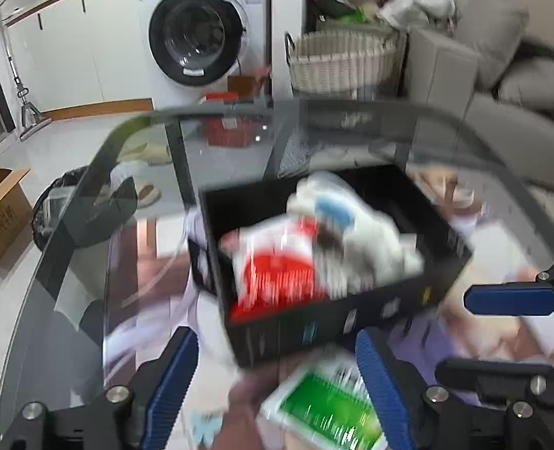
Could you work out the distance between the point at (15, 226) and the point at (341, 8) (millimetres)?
About 1687 millimetres
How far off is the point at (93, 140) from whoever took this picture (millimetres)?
About 1405 millimetres
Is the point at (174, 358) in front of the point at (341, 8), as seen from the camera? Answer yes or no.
Yes
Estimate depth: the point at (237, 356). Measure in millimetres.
About 183 millimetres
